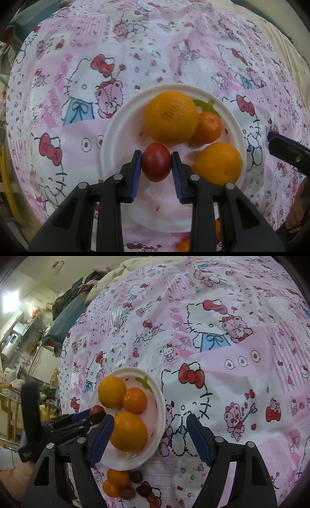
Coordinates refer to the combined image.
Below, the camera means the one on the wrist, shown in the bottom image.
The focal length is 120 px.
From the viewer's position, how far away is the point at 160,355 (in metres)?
0.215

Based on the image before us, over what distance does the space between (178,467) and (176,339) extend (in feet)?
0.695

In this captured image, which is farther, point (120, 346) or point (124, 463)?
point (120, 346)

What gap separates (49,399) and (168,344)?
2.434m

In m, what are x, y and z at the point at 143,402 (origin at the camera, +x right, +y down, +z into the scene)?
(-0.011, 0.028, 0.194)

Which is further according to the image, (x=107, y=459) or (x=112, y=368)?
(x=112, y=368)

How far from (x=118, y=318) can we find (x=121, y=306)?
0.149 ft

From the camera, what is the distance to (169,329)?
0.225m

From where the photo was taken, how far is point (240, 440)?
0.366 ft

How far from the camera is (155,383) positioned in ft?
0.620

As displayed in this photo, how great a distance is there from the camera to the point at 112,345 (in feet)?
0.986

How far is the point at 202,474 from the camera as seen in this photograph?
11.2 cm

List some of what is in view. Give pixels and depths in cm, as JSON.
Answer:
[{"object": "Hello Kitty tablecloth", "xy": [232, 343], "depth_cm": 14.2}, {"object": "red fruit", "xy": [96, 409], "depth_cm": 21.6}]

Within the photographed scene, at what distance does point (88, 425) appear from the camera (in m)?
0.167

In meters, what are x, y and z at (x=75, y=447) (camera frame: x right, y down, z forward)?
(-0.051, 0.042, 0.061)

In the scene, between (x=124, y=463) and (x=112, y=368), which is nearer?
(x=124, y=463)

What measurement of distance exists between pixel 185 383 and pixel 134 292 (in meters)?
0.420

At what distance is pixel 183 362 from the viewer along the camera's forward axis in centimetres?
18.0
